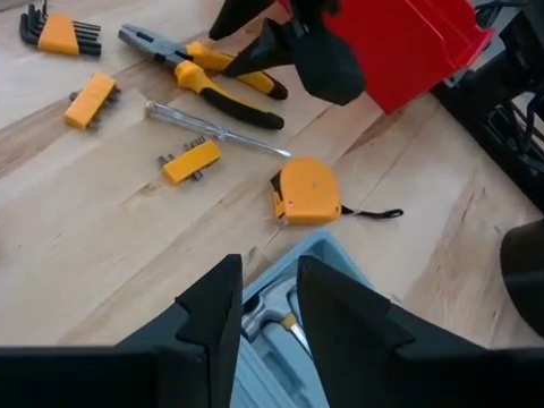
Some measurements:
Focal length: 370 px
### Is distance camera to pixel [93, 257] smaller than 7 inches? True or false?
false

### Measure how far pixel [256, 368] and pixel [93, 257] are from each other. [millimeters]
They're about 132 millimeters apart.

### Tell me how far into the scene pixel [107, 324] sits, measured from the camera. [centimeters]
Close to 23 centimeters.

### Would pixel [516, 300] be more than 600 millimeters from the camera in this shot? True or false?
false

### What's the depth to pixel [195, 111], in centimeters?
The camera is 32 centimeters from pixel [195, 111].

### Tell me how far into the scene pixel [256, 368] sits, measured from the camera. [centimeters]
Close to 24 centimeters.

